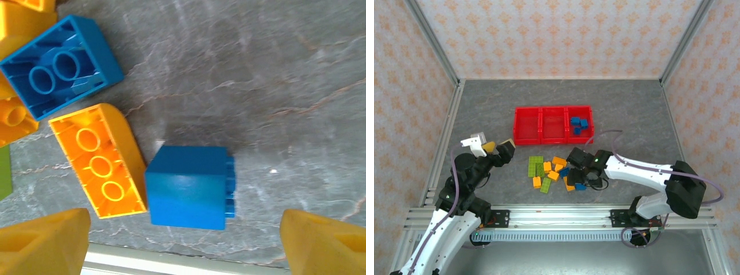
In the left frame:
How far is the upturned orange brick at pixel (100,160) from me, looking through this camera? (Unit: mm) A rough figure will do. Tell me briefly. Maybe 123 millimeters.
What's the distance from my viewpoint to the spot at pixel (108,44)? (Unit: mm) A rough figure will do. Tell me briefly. 117 millimeters, roughly.
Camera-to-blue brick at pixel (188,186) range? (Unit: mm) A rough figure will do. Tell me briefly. It's roughly 104 millimeters from the lens.
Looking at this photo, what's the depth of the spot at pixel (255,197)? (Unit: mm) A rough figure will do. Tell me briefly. That's 136 millimeters.
